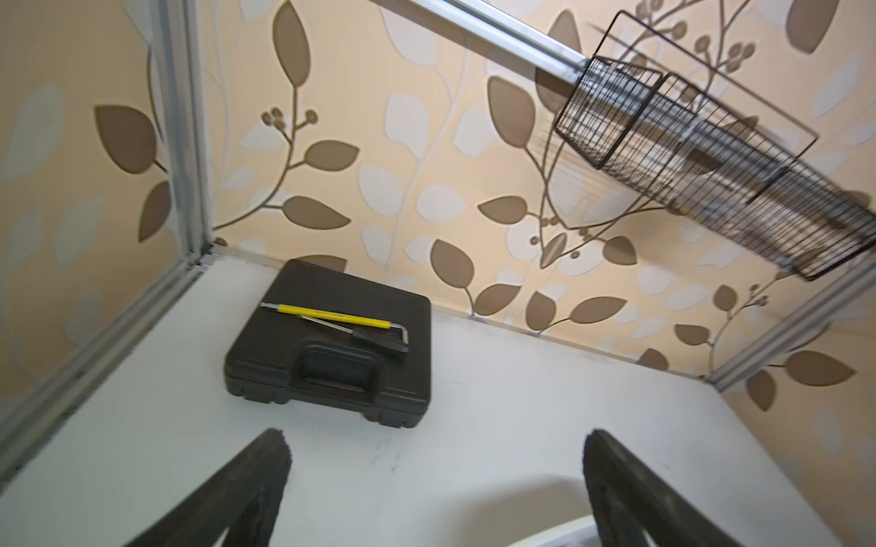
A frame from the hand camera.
fingers to the black hard case seen at (331,350) forward along the approach axis (inches): 9.0
the black hard case seen at (331,350) horizontal offset from tool tip (inches; use signs: + is right): -5.0
